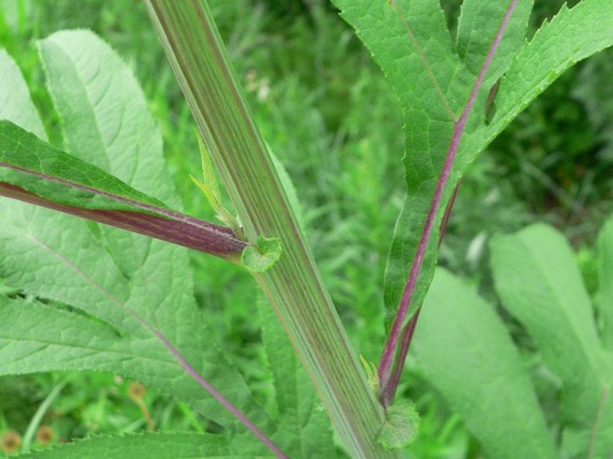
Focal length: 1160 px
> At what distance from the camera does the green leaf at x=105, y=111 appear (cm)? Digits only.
26.8
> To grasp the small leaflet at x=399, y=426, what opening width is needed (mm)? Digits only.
7
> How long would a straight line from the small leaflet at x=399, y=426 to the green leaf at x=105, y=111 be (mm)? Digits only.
101
